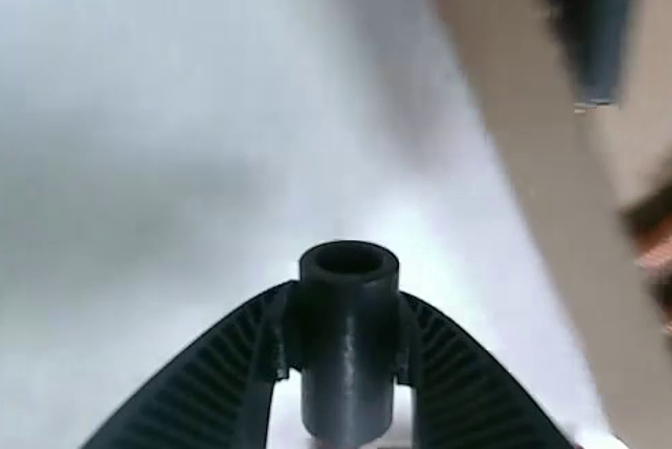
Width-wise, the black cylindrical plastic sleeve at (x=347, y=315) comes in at 2.0 centimetres.
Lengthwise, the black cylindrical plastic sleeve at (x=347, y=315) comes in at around 4.4 centimetres.
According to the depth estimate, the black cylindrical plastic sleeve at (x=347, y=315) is 12.1 centimetres from the camera.
